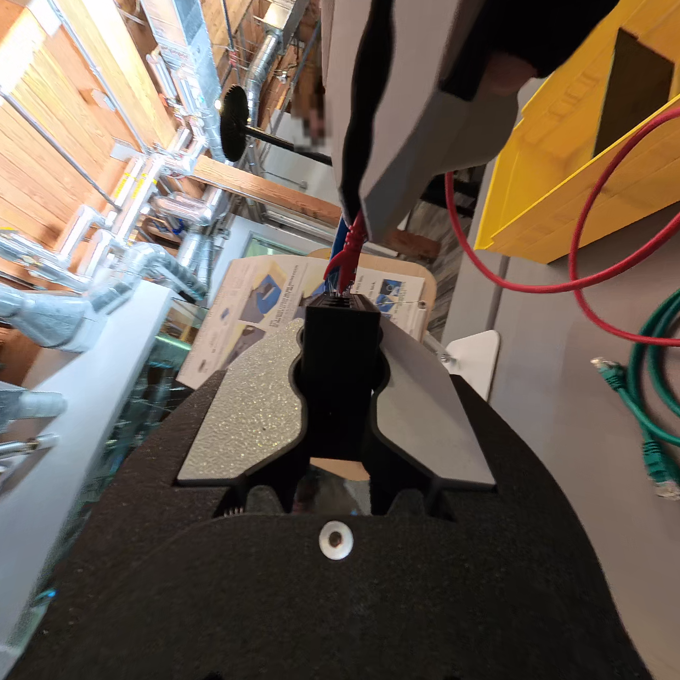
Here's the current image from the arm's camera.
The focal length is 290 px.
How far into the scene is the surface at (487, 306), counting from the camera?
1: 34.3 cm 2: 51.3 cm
2: 51.3 cm
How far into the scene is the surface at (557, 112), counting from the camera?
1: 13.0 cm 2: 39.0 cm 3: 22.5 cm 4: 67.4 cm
2: 39.0 cm
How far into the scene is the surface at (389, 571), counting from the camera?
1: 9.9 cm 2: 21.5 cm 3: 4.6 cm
3: 4.6 cm
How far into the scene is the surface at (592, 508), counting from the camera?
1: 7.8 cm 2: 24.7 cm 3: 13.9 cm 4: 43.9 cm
2: 24.7 cm
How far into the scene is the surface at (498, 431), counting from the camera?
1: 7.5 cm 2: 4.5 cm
1: 7.5 cm
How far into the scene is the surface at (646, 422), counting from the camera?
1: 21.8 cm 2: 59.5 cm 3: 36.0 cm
1: 21.8 cm
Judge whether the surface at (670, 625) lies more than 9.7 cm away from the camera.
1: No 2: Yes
2: Yes
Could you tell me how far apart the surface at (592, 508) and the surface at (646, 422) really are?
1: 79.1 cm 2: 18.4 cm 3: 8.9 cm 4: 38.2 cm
3: 8.9 cm
